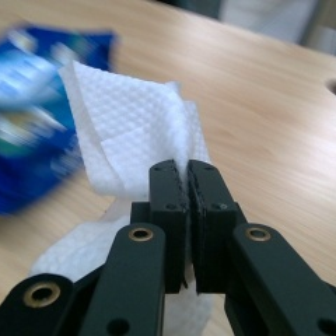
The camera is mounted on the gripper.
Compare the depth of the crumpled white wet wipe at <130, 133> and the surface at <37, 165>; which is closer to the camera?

the crumpled white wet wipe at <130, 133>

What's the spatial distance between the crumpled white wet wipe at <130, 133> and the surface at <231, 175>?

14.0 centimeters

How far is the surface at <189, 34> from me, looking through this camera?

43.8 centimeters

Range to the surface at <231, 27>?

46.9 centimeters

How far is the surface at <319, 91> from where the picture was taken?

35.8 centimeters

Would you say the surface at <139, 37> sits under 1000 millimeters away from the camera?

yes

